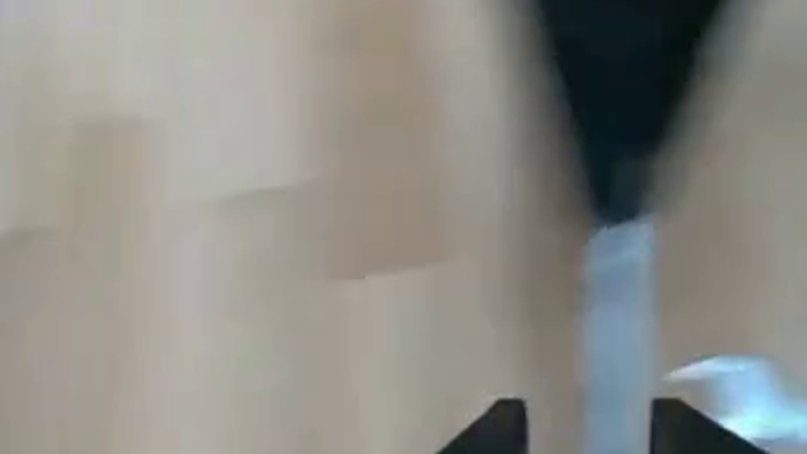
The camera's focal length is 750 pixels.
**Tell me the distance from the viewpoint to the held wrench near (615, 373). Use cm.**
21.2

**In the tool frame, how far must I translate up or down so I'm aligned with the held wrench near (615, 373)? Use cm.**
down by 4.0

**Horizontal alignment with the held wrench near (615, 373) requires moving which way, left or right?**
right

